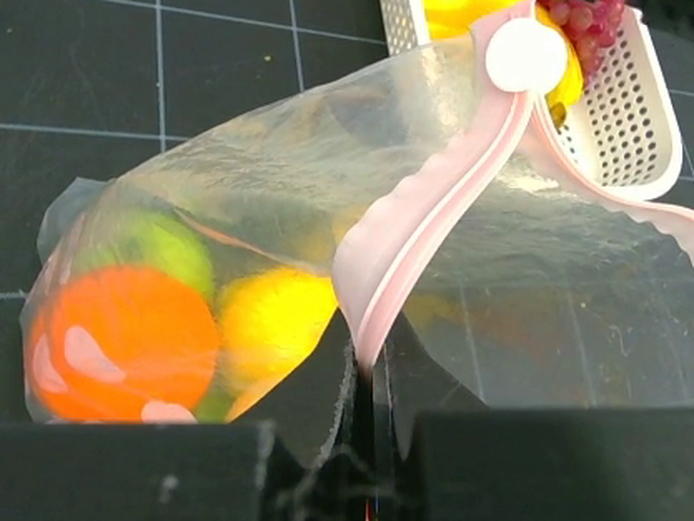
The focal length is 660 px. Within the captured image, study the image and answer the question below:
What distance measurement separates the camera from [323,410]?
8.8 centimetres

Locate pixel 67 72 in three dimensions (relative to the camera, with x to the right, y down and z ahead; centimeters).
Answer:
(-18.3, -12.3, 43.3)

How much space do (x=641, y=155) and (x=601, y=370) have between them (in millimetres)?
364

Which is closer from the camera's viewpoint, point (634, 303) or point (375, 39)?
point (634, 303)

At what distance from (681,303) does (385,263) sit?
14.8 centimetres

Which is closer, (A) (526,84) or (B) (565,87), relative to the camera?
(A) (526,84)

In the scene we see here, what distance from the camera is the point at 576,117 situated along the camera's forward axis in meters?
0.57

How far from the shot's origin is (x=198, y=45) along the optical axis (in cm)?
47.8

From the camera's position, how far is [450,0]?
1.659 ft

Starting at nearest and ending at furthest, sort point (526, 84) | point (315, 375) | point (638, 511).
point (638, 511)
point (315, 375)
point (526, 84)

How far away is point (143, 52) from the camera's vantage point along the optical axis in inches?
18.08

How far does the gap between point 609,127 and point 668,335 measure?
1.288ft

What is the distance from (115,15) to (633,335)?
40.3cm

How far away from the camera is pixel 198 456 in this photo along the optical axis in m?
0.03

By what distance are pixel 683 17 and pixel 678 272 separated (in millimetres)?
240

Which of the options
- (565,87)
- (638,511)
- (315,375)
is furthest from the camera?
(565,87)

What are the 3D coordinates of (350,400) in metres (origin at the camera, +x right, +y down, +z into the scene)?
(0.001, 0.020, 0.095)

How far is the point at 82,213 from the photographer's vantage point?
1.252 ft

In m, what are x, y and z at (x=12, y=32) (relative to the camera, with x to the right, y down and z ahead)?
(-0.216, -0.148, 0.428)

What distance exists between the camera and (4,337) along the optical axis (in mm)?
368

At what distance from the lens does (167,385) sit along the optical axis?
297 millimetres

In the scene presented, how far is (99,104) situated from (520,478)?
0.45 m

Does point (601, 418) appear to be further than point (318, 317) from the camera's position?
No
